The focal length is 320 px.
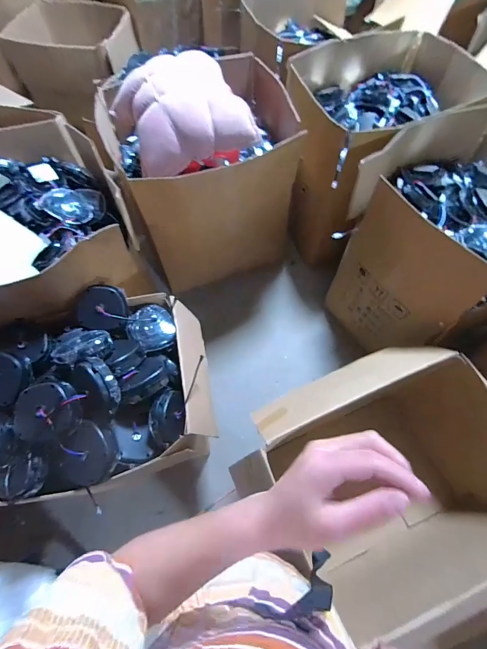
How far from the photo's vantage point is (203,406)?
969 mm

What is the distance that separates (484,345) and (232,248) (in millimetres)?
1051

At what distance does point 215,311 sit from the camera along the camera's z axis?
1651mm

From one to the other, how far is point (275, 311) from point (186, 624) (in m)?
1.43

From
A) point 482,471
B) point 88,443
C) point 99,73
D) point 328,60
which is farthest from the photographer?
point 99,73

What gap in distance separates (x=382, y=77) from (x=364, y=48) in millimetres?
147

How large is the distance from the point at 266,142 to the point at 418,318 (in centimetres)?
86.8

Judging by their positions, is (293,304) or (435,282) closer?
(435,282)

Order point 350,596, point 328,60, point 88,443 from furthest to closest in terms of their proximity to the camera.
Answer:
point 328,60, point 350,596, point 88,443

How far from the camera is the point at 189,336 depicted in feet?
3.36

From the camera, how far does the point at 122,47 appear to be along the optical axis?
6.204 ft

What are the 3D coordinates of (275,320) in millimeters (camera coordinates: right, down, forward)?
(171, -22, 1687)

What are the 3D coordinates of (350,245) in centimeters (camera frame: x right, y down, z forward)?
(42.3, -31.1, 125.5)

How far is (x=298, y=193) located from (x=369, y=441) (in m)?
1.41

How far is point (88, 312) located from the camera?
961 mm

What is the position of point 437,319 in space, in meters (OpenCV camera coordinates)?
(0.631, -0.017, 1.038)

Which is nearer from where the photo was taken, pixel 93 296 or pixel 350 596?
pixel 93 296

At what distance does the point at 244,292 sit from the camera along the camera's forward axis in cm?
164.0

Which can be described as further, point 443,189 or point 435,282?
point 443,189

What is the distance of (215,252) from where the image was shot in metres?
1.51

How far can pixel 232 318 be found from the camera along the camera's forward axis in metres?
1.68

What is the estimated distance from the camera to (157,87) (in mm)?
908

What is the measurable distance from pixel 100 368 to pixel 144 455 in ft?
0.85
